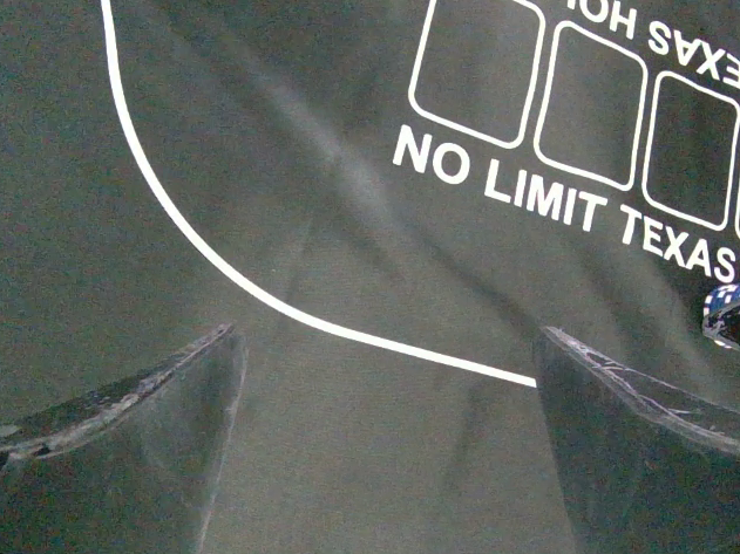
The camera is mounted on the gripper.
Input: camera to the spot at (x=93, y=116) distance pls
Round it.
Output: Seen from the camera, the spot at (x=93, y=116) lies at a depth of 9 inches.
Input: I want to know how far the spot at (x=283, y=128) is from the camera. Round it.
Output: Relative to the camera, the spot at (x=283, y=128) sits at a depth of 10 inches.
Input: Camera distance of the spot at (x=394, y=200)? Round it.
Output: From the viewpoint of this photo, the spot at (x=394, y=200) is 10 inches away.
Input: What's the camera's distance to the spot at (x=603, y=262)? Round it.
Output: In camera coordinates, the spot at (x=603, y=262) has a depth of 11 inches.
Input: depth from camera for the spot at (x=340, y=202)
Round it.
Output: The spot at (x=340, y=202) sits 10 inches from the camera.
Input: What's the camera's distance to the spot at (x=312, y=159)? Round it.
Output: The picture puts the spot at (x=312, y=159) at a depth of 10 inches.
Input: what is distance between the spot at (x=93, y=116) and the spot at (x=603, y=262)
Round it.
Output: Taking depth into account, the spot at (x=93, y=116) and the spot at (x=603, y=262) are 11 inches apart.
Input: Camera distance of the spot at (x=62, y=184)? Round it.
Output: The distance from the camera to the spot at (x=62, y=184) is 9 inches.
